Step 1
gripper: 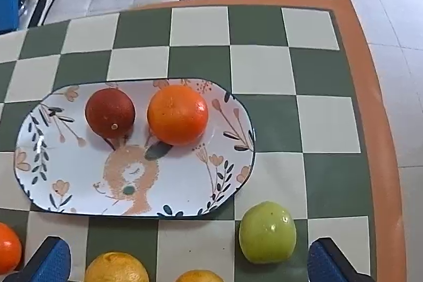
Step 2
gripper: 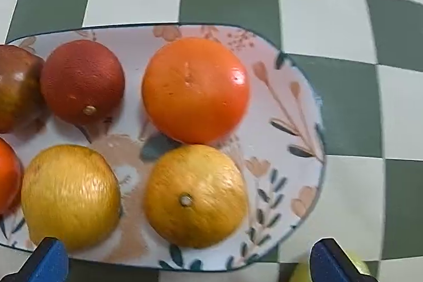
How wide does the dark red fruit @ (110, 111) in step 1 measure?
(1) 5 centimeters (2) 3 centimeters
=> (1) 5 centimeters
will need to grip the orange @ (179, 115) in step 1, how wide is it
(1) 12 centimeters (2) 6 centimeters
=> (2) 6 centimeters
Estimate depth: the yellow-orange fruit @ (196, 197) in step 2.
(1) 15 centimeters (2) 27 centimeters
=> (1) 15 centimeters
